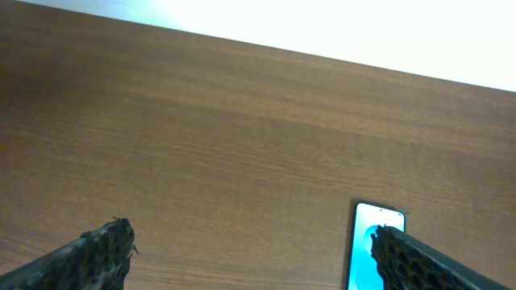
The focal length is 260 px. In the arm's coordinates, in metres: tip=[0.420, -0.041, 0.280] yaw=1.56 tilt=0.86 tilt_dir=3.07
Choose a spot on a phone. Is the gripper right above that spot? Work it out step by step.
Phone: pixel (373, 214)
Where the gripper would land: (241, 250)
Error right in the picture: about 0.192 m
Error up in the picture: about 0.051 m
Picture right, in the arm's axes = (cos(yaw), sin(yaw)) = (cos(1.56), sin(1.56)) = (0.011, 1.000)
Picture up, in the arm's axes = (-sin(yaw), cos(yaw)) = (-1.000, 0.011)
Move = error right * picture right + error up * picture up = 0.192 * (0.011, 1.000) + 0.051 * (-1.000, 0.011) = (-0.049, 0.193) m
New position = tip + move = (0.420, -0.041) + (-0.049, 0.193) = (0.371, 0.152) m
Length of the move = sqrt((-0.049)^2 + 0.193^2) = 0.199 m
Lined up (within 0.02 m)? 0.199 >= 0.02, so no
